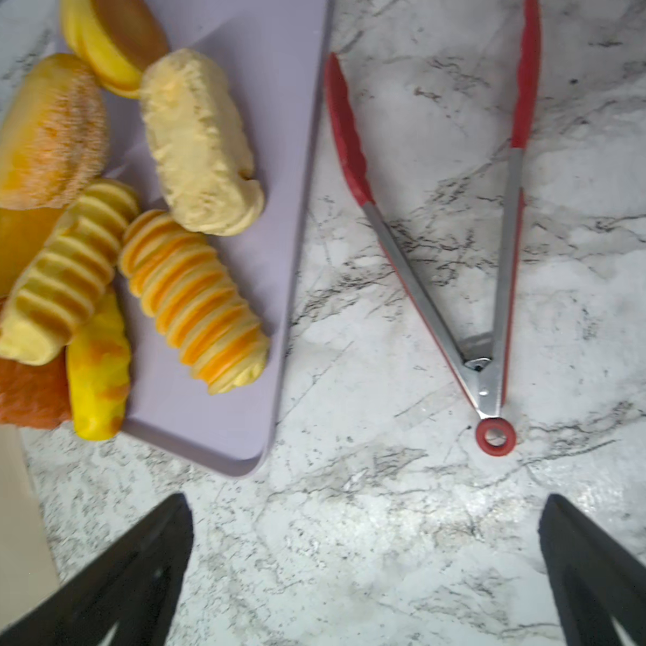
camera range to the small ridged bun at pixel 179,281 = 25.2 centimetres.
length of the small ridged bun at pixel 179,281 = 14.5 centimetres.
